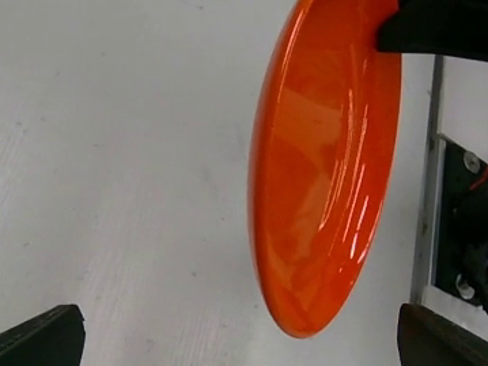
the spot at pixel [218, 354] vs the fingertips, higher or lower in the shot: lower
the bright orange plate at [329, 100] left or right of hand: right
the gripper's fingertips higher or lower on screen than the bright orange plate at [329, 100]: lower
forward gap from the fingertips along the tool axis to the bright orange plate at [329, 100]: 121 millimetres
